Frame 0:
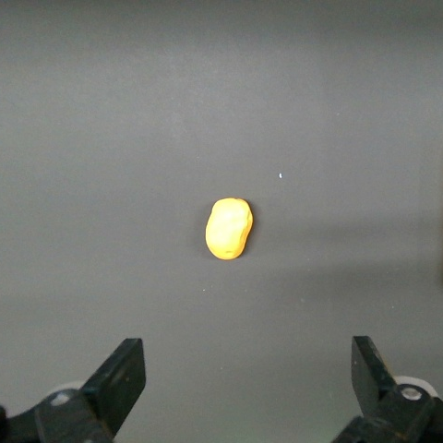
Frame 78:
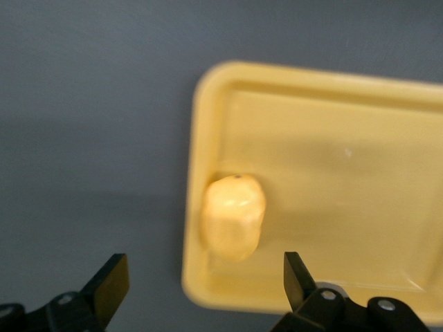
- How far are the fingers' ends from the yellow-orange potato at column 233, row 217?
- approx. 9.0 cm
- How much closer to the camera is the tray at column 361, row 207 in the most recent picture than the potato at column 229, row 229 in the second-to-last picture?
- 20.6 cm
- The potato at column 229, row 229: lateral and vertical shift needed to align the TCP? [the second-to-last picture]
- 5.0 cm left / 2.6 cm up
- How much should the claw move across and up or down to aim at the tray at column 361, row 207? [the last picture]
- 16.6 cm right / 0.7 cm up
